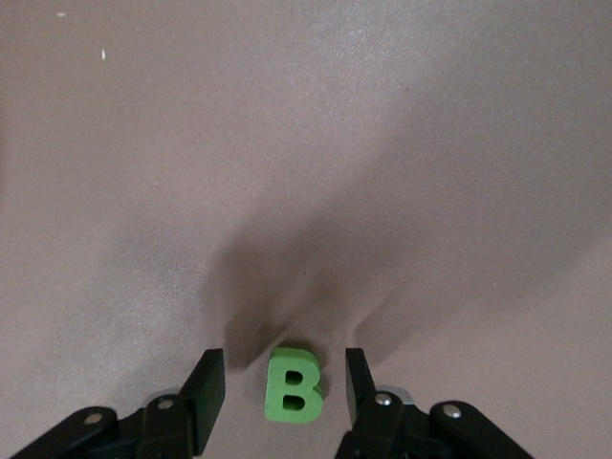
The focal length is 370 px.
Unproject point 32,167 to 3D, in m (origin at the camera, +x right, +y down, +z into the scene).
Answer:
(-0.114, -0.026, 0.151)

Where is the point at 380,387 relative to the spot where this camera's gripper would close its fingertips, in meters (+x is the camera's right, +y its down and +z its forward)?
(0.043, 0.011, 0.002)

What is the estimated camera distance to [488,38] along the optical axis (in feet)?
0.463

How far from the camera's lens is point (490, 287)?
15.8cm

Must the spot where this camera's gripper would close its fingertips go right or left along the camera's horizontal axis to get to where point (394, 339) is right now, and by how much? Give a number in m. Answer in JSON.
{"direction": "right", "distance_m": 0.049}

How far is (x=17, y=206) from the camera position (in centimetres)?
15.4

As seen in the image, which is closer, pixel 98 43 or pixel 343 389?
pixel 98 43

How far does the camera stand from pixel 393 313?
0.161m

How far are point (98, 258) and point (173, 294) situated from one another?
3.5 cm

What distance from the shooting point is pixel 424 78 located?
144mm

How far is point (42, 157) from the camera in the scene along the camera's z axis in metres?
0.150

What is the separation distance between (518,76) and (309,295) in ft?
0.397

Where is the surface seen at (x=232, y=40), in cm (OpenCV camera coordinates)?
(-2.9, -7.4, 14.2)

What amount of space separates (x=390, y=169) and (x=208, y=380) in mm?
106

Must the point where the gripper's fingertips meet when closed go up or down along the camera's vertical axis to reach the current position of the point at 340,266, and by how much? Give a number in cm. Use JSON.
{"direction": "up", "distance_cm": 4.5}

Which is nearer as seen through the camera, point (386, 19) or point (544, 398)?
point (386, 19)

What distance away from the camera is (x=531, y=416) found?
169 millimetres

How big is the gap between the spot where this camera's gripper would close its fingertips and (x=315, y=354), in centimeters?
1.5

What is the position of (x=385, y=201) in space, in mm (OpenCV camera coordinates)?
(32, -12, 152)

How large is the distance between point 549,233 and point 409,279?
6.1cm

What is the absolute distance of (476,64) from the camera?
5.62 inches

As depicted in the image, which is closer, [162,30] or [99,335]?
[162,30]

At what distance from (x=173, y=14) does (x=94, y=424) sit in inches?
5.60

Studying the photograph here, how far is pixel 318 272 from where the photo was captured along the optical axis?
15.8cm

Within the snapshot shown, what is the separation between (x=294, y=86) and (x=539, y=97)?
0.097 metres
